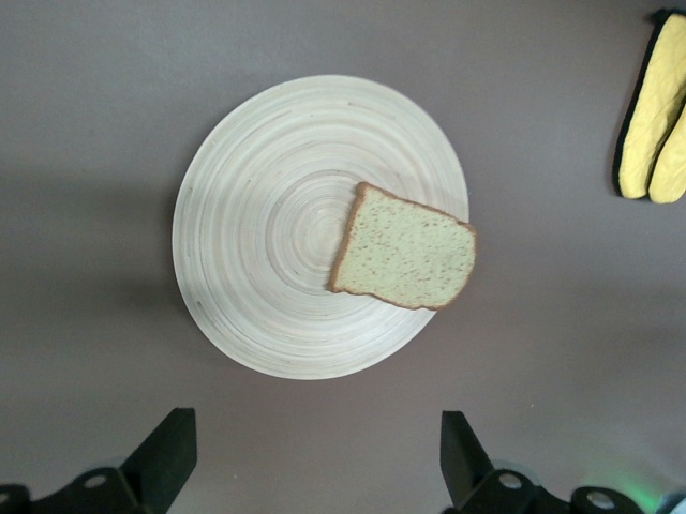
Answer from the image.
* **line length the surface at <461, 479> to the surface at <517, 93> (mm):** 455
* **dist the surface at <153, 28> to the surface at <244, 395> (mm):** 357
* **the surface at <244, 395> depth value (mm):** 454
